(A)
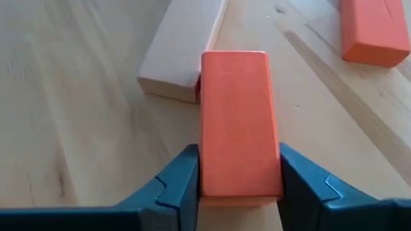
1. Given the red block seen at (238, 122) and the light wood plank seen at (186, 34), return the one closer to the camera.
the red block
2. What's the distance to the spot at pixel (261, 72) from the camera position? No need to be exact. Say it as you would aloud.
one hundred nine millimetres
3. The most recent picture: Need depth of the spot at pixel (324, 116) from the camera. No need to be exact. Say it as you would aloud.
one hundred thirty-three millimetres
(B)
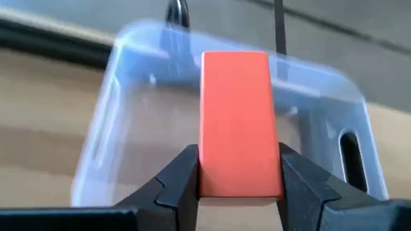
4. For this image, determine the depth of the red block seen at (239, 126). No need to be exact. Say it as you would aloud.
ninety-nine millimetres
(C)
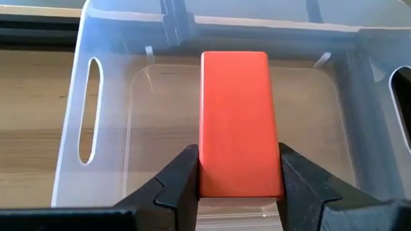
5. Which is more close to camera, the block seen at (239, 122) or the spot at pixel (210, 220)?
the block seen at (239, 122)
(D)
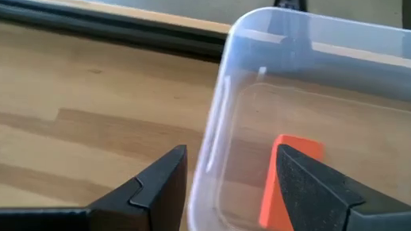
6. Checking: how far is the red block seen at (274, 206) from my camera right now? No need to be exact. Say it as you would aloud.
one hundred sixty millimetres
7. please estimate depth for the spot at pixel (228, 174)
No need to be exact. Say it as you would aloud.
two hundred three millimetres
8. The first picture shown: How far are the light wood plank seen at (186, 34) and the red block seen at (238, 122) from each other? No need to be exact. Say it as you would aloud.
sixty-six millimetres
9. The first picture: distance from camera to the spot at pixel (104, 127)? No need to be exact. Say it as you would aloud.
one hundred thirty-one millimetres
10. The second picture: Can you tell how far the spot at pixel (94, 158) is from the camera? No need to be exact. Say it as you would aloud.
one hundred fifty millimetres
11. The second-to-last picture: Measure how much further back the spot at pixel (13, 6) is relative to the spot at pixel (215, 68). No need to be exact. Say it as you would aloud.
one hundred four millimetres
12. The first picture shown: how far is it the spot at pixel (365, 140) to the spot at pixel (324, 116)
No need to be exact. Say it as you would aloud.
twenty-two millimetres
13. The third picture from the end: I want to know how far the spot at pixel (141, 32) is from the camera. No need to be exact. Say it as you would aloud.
one hundred seventy-seven millimetres
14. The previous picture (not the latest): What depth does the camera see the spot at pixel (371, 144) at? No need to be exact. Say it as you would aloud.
one hundred ninety-seven millimetres
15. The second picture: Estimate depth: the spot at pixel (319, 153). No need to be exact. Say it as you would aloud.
two hundred fifty-three millimetres
